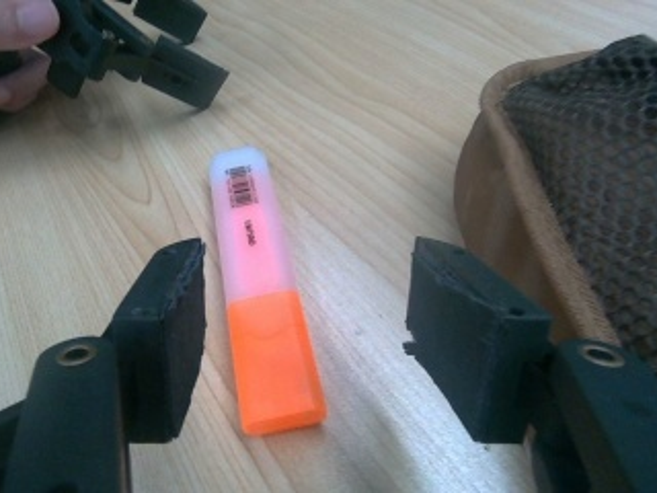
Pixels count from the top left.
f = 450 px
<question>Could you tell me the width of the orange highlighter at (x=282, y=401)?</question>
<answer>0.9in</answer>
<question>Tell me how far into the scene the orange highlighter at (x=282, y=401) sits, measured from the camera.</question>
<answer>4.9in</answer>
